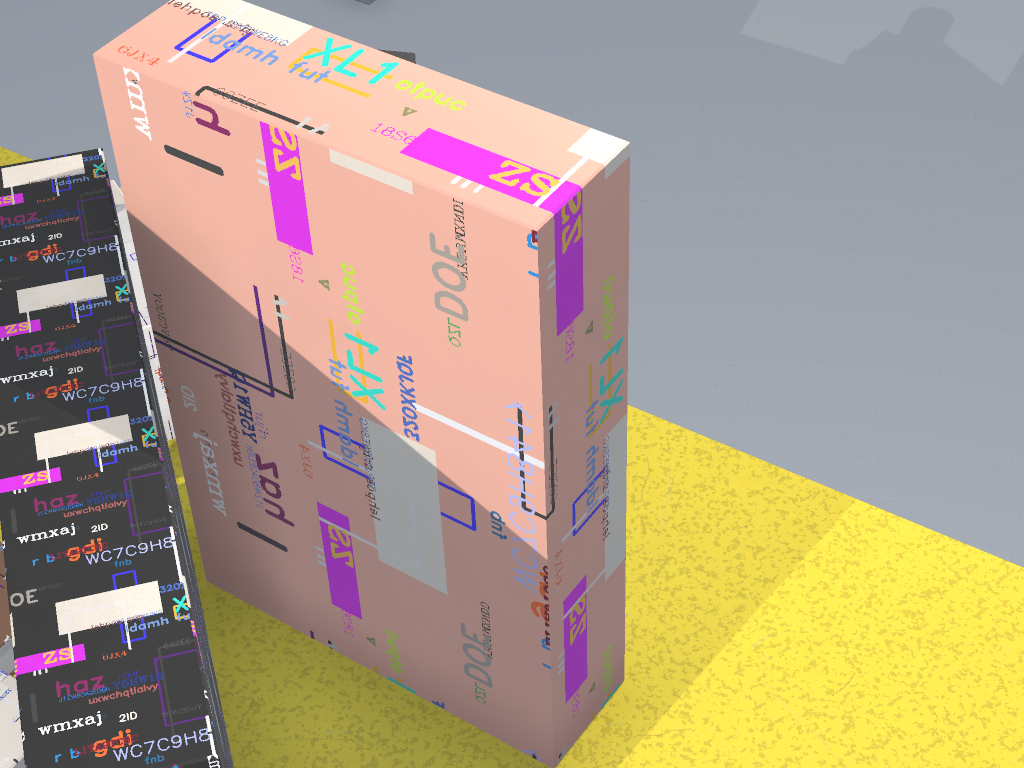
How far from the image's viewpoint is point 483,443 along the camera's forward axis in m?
0.686

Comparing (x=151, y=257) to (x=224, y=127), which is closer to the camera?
(x=224, y=127)

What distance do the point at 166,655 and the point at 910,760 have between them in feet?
1.179

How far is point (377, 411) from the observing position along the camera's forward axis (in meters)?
0.714

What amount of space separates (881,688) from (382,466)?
24.7cm

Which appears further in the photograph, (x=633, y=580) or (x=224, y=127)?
(x=633, y=580)

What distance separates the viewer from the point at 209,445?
2.631ft

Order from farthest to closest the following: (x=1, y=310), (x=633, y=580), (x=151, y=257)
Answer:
1. (x=633, y=580)
2. (x=151, y=257)
3. (x=1, y=310)

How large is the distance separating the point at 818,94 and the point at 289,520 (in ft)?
6.145

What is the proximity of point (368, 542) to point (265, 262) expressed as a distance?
0.136 meters

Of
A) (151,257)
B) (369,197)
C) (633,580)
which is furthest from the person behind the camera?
(633,580)

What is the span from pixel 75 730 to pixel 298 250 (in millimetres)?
204

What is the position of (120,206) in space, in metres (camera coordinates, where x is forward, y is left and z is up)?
(0.964, 0.197, 0.089)

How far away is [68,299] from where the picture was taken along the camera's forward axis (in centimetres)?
68.8

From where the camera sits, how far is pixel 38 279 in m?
0.696

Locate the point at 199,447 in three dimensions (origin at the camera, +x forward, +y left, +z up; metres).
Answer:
(0.808, 0.132, -0.027)

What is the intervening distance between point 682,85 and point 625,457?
1.901m

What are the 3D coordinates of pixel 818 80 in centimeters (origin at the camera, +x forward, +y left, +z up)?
(257.4, -41.2, 40.8)

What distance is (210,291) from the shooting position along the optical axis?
0.731 m

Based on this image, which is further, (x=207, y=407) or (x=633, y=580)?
(x=633, y=580)

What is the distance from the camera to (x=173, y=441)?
37.28 inches

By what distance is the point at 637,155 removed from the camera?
8.086 ft

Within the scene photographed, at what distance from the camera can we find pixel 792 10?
8.864 ft
